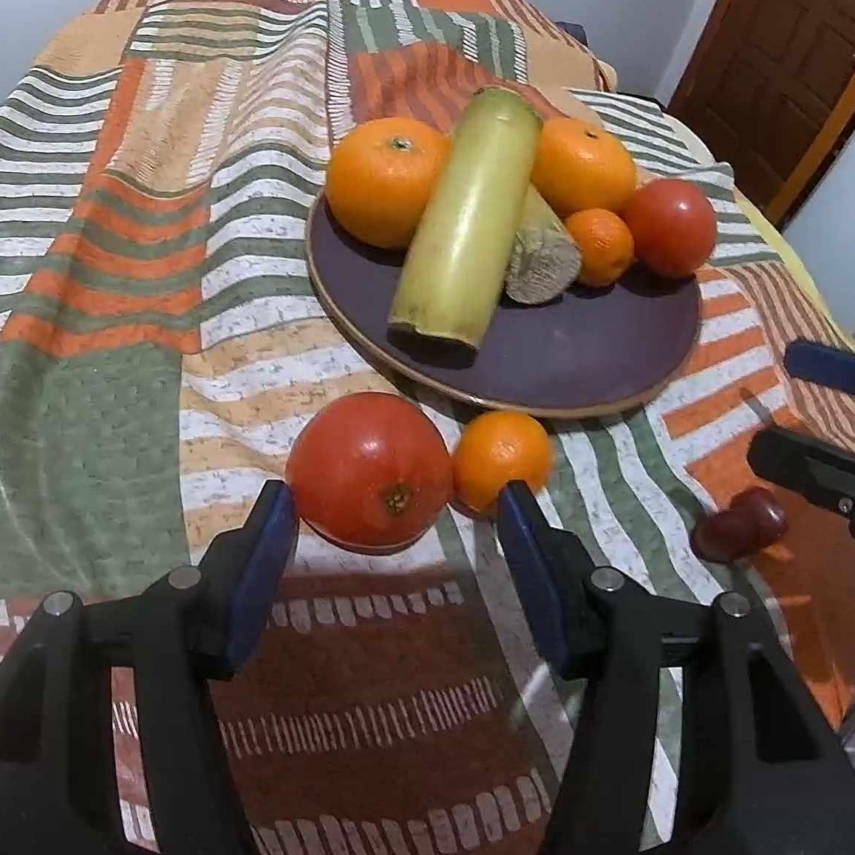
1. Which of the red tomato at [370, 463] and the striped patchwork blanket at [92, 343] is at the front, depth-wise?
That would be the red tomato.
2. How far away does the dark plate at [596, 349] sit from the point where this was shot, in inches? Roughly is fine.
The depth is 7 in.
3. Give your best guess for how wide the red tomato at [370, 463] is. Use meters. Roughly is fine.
roughly 0.04 m
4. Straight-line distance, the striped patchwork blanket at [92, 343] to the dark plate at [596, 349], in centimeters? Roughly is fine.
21 cm
